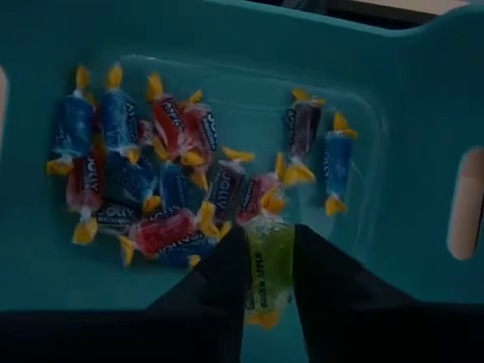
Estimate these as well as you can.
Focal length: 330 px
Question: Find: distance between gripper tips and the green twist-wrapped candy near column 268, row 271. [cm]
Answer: 1.6

